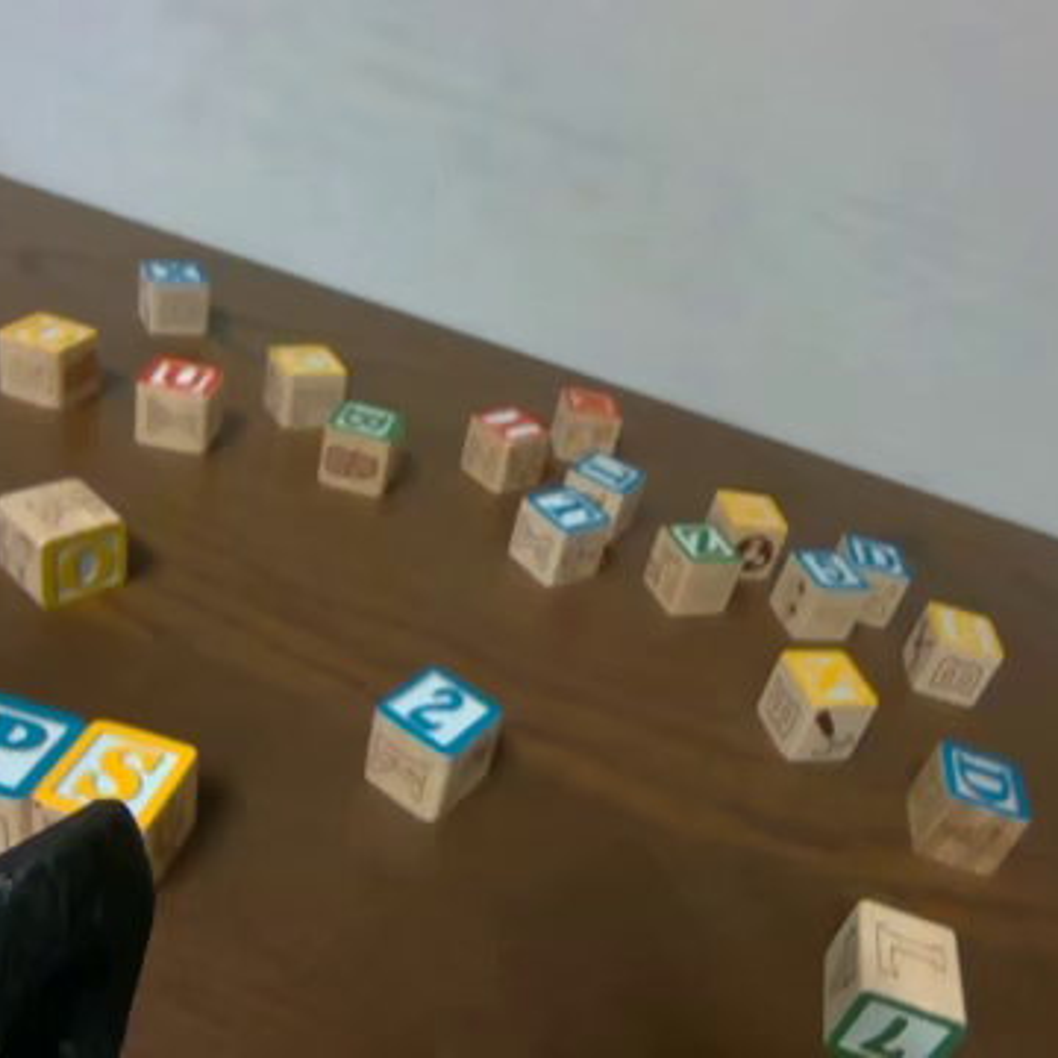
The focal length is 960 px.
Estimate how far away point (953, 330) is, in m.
0.57
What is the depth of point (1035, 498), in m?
0.61
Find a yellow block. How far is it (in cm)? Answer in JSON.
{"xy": [830, 677], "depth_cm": 36.5}
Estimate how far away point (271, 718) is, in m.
0.31
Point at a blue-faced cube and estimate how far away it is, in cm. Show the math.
Position in the image: (436, 718)
Opposite edges: (395, 800), (466, 682)
Size in pixels = sqrt((466 - 395)^2 + (800 - 682)^2) = 138 px
Physical size ≈ 4.2 cm
Distance from the camera = focal length * physical size / size in pixels = 960 * 4.2 / 138 = 29.2 cm
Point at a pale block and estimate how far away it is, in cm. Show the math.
Position in the image: (894, 968)
Opposite edges: (824, 978), (959, 978)
Size in pixels = 959 - 824 = 135 px
Physical size ≈ 3.7 cm
Distance from the camera = focal length * physical size / size in pixels = 960 * 3.7 / 135 = 26.3 cm
